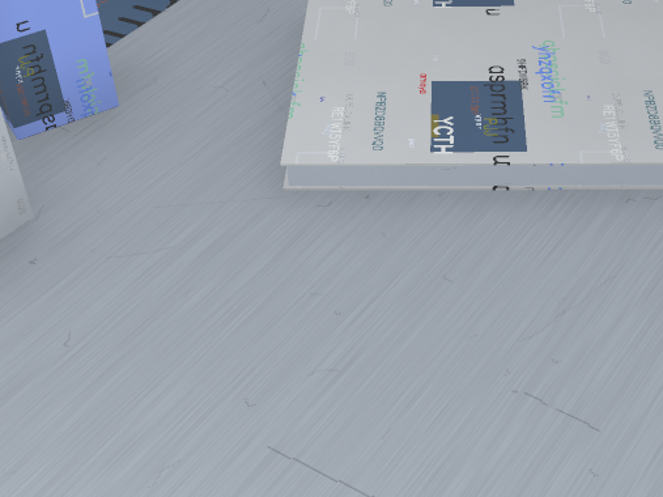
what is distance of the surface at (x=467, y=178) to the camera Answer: ~17in.
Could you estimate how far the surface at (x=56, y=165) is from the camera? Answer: ~18in.
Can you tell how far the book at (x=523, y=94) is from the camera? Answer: ~18in.
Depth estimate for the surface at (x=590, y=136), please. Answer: ~17in.
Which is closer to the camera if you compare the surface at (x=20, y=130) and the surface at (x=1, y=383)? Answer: The surface at (x=1, y=383).
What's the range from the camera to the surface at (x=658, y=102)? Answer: ~18in.
